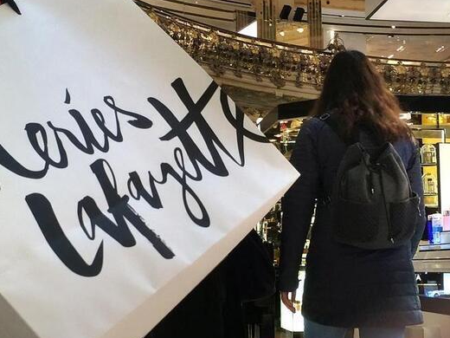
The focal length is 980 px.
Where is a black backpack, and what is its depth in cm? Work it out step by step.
Position in the image: (372, 198)
Edges: (331, 115), (388, 247)
Apparent size = sqrt((388 - 331)^2 + (247 - 115)^2) = 144 px
Physical size: about 41.5 cm
Depth = focal length * physical size / apparent size = 980 * 41.5 / 144 = 282.4 cm
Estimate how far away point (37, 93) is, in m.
1.537
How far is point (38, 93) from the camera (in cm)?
153.7
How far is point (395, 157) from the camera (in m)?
2.888
